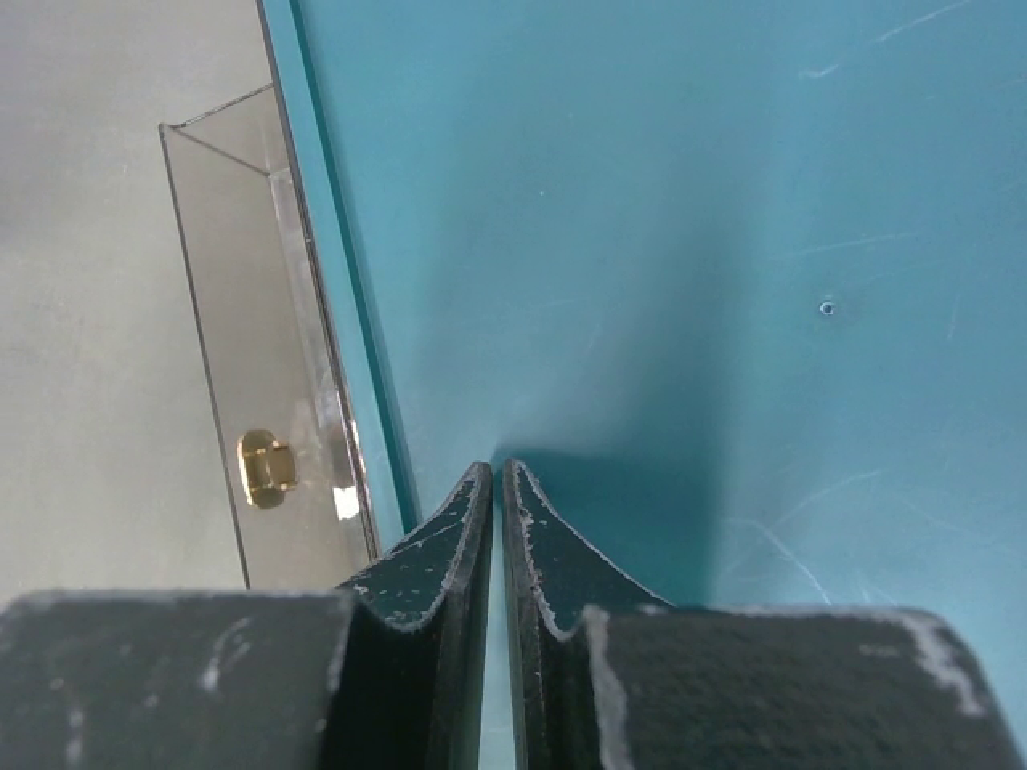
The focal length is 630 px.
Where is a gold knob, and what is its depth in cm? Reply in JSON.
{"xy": [265, 457], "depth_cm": 29.9}
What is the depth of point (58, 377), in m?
0.40
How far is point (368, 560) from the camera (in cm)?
32.9
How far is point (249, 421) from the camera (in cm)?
35.5
